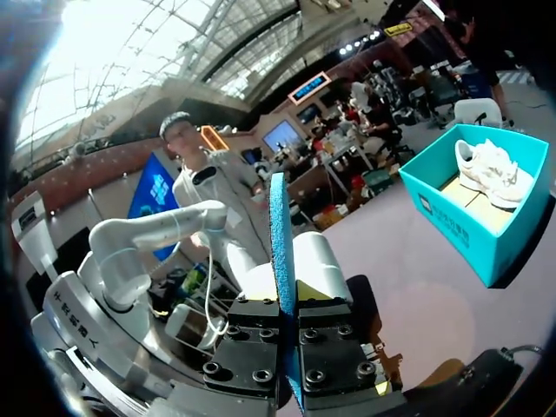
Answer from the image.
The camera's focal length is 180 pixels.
**Question:** How far is the spot at pixel (309, 117) from me, looking through this camera?
**Answer:** 5.77 metres

**Question:** Say the depth of the spot at pixel (237, 314).
**Answer:** 0.07 metres

**Question:** Report the depth value at the spot at pixel (135, 216).
**Answer:** 1.34 metres

**Question:** Tell me the distance between the camera and the spot at pixel (257, 195).
**Answer:** 1.01 metres

**Question:** Camera distance of the spot at pixel (182, 220)?
**Answer:** 0.48 metres

